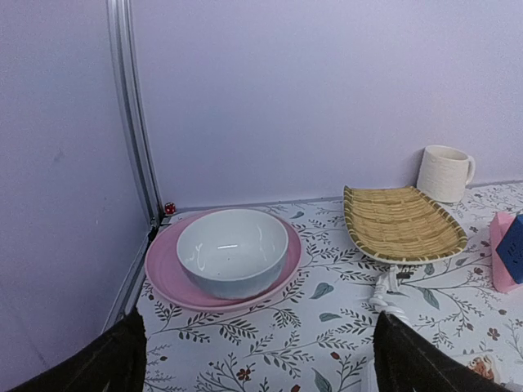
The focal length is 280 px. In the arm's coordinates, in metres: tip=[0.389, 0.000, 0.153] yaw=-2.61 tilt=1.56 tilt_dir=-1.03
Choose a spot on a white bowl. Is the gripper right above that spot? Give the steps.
White bowl: at (232, 251)
Going straight down, the gripper lands: below the picture
Gap right in the picture ≈ -0.041 m
Gap up in the picture ≈ 0.198 m
Picture right, in the arm's axes = (cos(yaw), sin(yaw)) = (cos(-2.61), sin(-2.61)) = (-0.862, -0.507)
Picture up, in the arm's axes = (-sin(yaw), cos(yaw)) = (0.507, -0.862)
Move = gap right × picture right + gap up × picture up = -0.041 × (-0.862, -0.507) + 0.198 × (0.507, -0.862) = (0.136, -0.150) m
Goal = tip + move = (0.389, 0.000) + (0.136, -0.150) = (0.525, -0.150) m
Length of the move = √(0.136² + (-0.150)²) = 0.202 m
Lined up (within 0.02 m)? 0.202 ≥ 0.02, so no
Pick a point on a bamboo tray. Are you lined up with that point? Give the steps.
Bamboo tray: at (400, 221)
Going straight down, the gripper lands: below the picture
Gap right in the picture ≈ 0.206 m
Gap up in the picture ≈ 0.270 m
Picture right, in the arm's axes = (cos(yaw), sin(yaw)) = (cos(-2.61), sin(-2.61)) = (-0.862, -0.507)
Picture up, in the arm's axes = (-sin(yaw), cos(yaw)) = (0.507, -0.862)
Move = gap right × picture right + gap up × picture up = 0.206 × (-0.862, -0.507) + 0.270 × (0.507, -0.862) = (-0.041, -0.337) m
Goal = tip + move = (0.389, 0.000) + (-0.041, -0.337) = (0.348, -0.337) m
Length of the move = √((-0.041)² + (-0.337)²) = 0.339 m
Lined up (within 0.02 m)? 0.339 ≥ 0.02, so no
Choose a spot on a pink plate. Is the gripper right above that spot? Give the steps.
Pink plate: at (163, 269)
Going straight down, the gripper lands: below the picture
Gap right in the picture ≈ -0.127 m
Gap up in the picture ≈ 0.182 m
Picture right, in the arm's axes = (cos(yaw), sin(yaw)) = (cos(-2.61), sin(-2.61)) = (-0.862, -0.507)
Picture up, in the arm's axes = (-sin(yaw), cos(yaw)) = (0.507, -0.862)
Move = gap right × picture right + gap up × picture up = -0.127 × (-0.862, -0.507) + 0.182 × (0.507, -0.862) = (0.202, -0.092) m
Goal = tip + move = (0.389, 0.000) + (0.202, -0.092) = (0.591, -0.092) m
Length of the move = √(0.202² + (-0.092)²) = 0.222 m
Lined up (within 0.02 m)? 0.222 ≥ 0.02, so no
